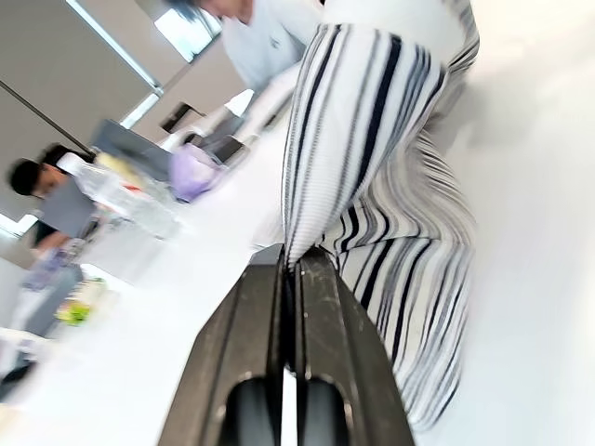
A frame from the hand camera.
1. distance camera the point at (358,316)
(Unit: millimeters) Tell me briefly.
Seen from the camera, the point at (358,316) lies at a depth of 62 mm.
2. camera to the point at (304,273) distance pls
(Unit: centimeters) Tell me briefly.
The point at (304,273) lies at roughly 7.3 cm from the camera.
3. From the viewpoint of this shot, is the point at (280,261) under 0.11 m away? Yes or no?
yes
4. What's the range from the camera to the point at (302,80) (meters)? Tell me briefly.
From the lens, the point at (302,80) is about 0.105 m away.
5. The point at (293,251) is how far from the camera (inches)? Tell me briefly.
The point at (293,251) lies at roughly 3.1 in from the camera.
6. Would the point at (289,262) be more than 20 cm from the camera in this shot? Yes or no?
no
